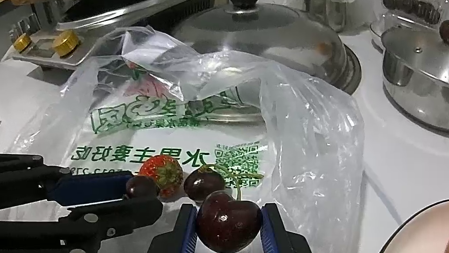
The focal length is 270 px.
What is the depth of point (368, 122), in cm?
25.9
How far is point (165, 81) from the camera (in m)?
0.26
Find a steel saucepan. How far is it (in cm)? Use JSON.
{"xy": [437, 80], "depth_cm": 19.8}
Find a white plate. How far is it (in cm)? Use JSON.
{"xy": [417, 251], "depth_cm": 13.6}
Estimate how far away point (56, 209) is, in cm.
20.5
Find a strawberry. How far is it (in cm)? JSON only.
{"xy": [164, 168], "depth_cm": 19.8}
